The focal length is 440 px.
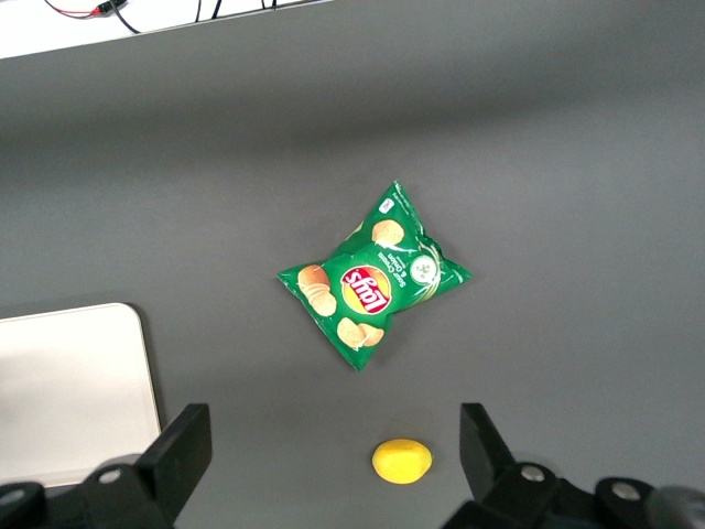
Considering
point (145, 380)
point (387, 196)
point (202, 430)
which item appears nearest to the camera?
point (202, 430)

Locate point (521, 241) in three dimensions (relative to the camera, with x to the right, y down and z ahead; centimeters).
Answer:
(21.6, -2.5, 58.0)

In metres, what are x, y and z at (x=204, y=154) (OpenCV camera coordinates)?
(-0.207, -0.141, 0.585)

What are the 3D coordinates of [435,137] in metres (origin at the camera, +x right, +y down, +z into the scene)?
(0.100, -0.162, 0.572)

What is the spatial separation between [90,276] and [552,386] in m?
0.655

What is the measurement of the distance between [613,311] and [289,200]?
46.0 centimetres

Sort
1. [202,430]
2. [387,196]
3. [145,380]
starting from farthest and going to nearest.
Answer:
[145,380]
[387,196]
[202,430]

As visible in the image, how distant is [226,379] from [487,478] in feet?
1.850

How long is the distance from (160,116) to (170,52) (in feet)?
0.272

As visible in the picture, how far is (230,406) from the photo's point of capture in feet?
2.034

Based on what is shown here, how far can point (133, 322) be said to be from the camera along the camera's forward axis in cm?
60.8

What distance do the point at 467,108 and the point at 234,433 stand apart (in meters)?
0.550

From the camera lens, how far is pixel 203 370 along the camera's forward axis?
617 millimetres

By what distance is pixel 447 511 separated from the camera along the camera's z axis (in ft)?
2.056

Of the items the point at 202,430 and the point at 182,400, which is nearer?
the point at 202,430

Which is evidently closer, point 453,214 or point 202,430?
point 202,430

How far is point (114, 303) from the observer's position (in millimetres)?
608

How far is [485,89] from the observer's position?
563 millimetres

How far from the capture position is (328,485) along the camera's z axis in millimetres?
628

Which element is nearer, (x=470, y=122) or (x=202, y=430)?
(x=202, y=430)

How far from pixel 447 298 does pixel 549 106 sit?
0.280m

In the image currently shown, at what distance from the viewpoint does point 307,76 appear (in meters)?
0.571

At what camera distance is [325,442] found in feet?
2.033
